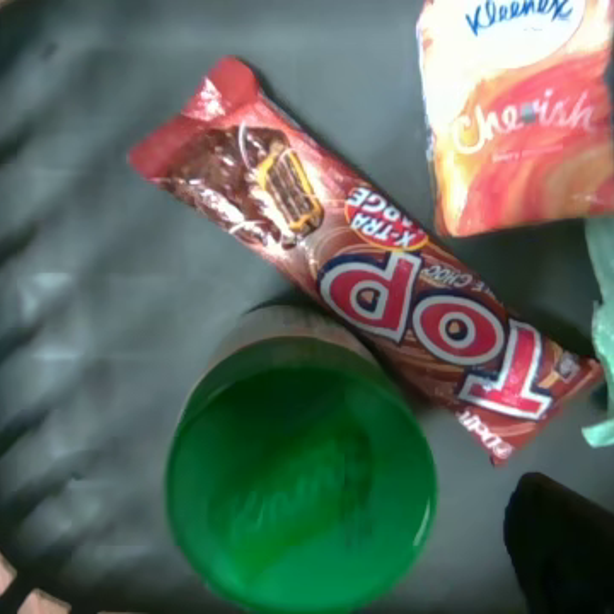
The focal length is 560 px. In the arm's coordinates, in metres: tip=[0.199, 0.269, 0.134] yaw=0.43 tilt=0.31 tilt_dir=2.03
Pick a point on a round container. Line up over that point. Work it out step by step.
Round container: at (301, 469)
Spot straight below the gripper: (236, 434)
Gap right in the image ≈ 0.015 m
Gap up in the image ≈ -0.008 m
Image right, in the arm's axes = (cos(yaw), sin(yaw)) = (cos(0.43), sin(0.43)) = (0.909, 0.417)
Image up, in the arm's axes = (-sin(yaw), cos(yaw)) = (-0.417, 0.909)
Move = gap right · image right + gap up · image up = 0.015 · (0.909, 0.417) + (-0.008) · (-0.417, 0.909) = (0.017, -0.001) m
New position = tip + move = (0.199, 0.269) + (0.017, -0.001) = (0.216, 0.268) m
Distance to move = √(0.017² + (-0.001)²) = 0.017 m
Lined up before the move (within 0.02 m)? 0.017 < 0.02, so yes
